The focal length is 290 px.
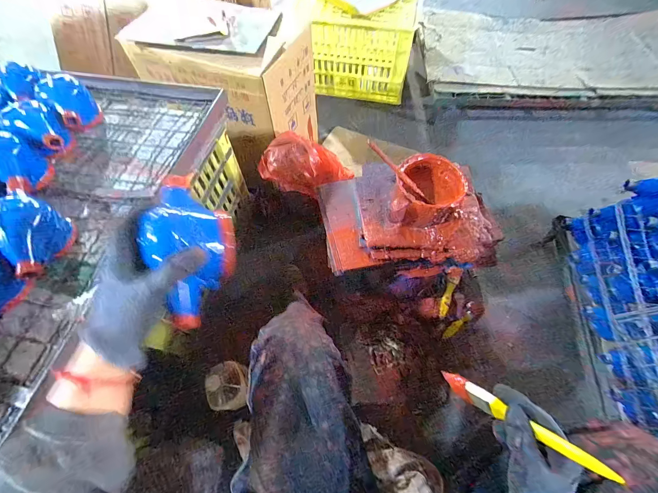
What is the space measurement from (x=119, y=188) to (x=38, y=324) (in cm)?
25.2

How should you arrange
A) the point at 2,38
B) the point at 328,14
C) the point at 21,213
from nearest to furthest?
the point at 21,213 < the point at 328,14 < the point at 2,38

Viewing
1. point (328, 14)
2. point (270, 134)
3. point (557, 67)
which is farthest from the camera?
point (328, 14)

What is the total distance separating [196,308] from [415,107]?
128.0cm

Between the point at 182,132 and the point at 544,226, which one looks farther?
the point at 544,226

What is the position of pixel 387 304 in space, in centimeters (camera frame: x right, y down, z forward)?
(16.4, 16.5, 81.9)

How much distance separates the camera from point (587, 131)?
0.924 metres

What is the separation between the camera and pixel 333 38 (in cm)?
112.7

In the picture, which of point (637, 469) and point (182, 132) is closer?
point (637, 469)

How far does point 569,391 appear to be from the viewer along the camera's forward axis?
0.724 metres

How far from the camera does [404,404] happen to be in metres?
0.762

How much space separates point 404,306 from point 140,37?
102.5 cm

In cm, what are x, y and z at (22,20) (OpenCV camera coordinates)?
(-178.7, -131.9, 169.3)

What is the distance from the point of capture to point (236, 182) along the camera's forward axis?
2.612 ft

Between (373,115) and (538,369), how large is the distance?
108.5 centimetres

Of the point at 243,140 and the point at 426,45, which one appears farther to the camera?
the point at 426,45

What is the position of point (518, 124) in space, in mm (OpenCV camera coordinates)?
(766, -491, 1171)

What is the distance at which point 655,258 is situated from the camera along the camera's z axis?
0.626 meters

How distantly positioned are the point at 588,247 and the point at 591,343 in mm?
239

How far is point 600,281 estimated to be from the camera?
27.40 inches

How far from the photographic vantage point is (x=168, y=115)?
2.062 feet

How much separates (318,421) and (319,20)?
1.279m

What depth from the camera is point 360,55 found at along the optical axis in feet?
3.801
